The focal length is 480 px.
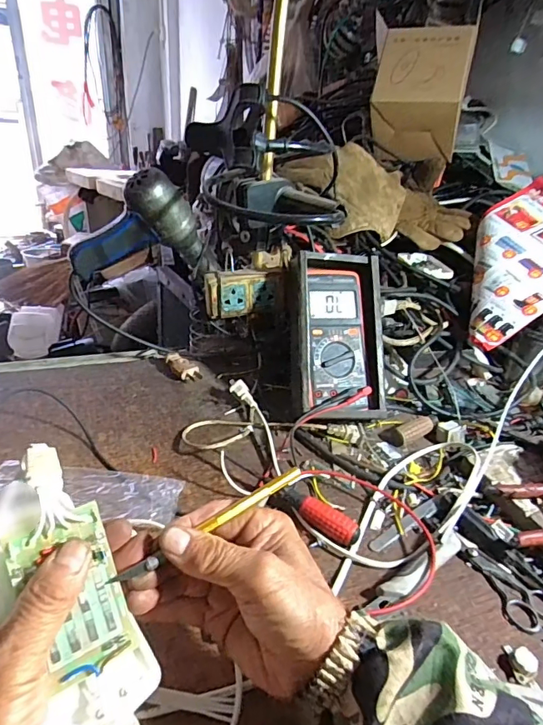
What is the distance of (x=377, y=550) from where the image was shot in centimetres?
43.8

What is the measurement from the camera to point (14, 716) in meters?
0.203

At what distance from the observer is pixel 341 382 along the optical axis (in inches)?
23.01

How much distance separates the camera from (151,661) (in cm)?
27.5

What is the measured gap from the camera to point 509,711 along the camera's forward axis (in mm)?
246

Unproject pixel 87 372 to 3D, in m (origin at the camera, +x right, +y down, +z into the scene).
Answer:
(-0.245, 0.014, 0.635)

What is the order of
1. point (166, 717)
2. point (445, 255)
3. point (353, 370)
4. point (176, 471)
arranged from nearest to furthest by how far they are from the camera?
point (166, 717) < point (176, 471) < point (353, 370) < point (445, 255)

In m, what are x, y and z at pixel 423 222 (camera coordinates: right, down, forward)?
(0.266, -0.246, 0.833)

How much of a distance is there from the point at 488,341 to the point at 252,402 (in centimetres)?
33.1

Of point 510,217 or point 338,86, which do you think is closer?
point 510,217

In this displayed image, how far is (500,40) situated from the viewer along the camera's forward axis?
109.3 cm

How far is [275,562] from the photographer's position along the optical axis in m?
0.274

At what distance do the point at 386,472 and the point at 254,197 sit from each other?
365mm

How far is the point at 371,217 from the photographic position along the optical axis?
757 mm

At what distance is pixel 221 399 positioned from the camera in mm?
609

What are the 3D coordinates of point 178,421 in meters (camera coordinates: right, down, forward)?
(-0.110, 0.069, 0.563)

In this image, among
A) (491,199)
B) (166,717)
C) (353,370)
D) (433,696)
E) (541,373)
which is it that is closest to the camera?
(433,696)

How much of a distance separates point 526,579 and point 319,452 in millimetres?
227

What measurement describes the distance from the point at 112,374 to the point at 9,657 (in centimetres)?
45.2

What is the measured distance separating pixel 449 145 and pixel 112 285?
1.504 meters

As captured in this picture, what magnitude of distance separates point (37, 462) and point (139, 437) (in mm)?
265

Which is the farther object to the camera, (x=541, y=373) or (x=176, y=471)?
(x=541, y=373)

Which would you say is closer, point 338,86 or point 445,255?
point 445,255
